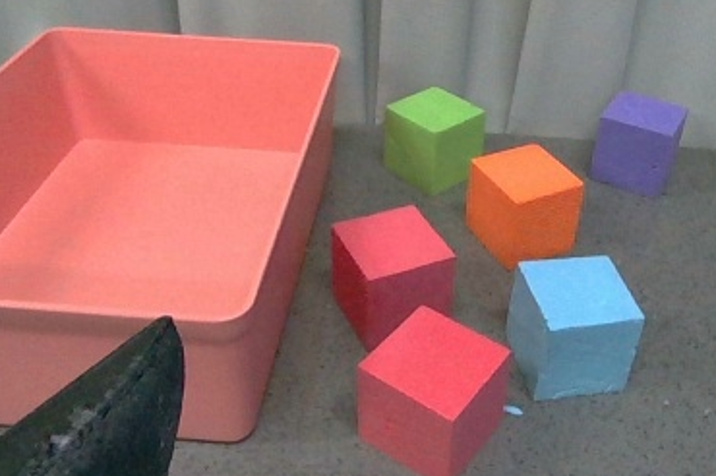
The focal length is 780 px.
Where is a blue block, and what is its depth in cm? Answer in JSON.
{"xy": [573, 312], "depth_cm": 43.6}
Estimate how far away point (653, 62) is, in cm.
70.0
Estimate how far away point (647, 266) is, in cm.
57.6
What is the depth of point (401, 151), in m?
0.65
